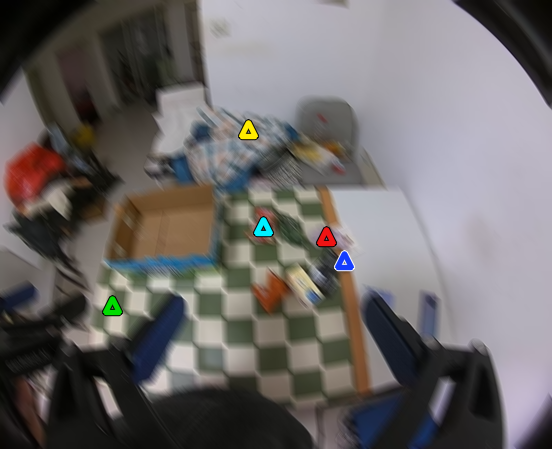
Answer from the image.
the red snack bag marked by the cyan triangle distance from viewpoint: 63.6 cm
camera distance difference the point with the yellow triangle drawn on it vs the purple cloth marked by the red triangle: 61.1 cm
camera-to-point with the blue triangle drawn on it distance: 60.1 cm
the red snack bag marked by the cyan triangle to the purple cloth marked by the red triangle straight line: 18.7 cm
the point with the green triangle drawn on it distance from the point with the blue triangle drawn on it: 74.3 cm
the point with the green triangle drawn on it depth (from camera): 50.8 cm
